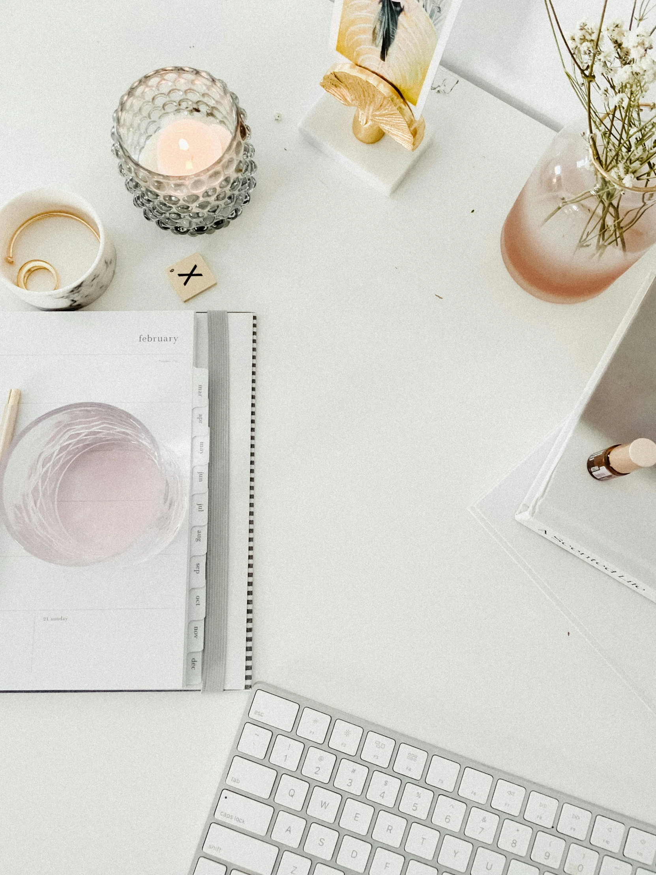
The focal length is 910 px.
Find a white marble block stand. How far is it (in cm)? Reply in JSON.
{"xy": [358, 153], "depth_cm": 52.3}
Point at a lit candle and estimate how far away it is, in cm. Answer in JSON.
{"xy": [184, 147], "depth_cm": 49.8}
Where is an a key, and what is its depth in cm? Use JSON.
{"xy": [243, 813], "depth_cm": 45.6}
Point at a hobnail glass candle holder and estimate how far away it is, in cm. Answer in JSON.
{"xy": [194, 189], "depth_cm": 47.8}
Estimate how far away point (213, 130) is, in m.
0.51
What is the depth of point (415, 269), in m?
0.52
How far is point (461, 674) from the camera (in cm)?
47.9
